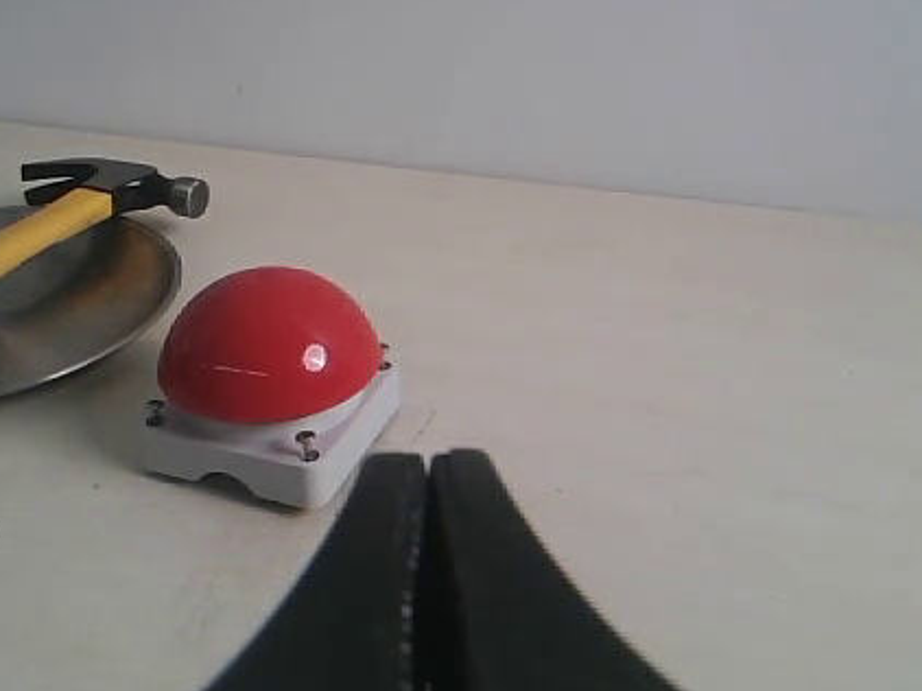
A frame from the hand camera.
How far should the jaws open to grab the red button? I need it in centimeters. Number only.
8.8
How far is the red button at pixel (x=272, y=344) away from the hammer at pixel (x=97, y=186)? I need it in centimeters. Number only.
23.5
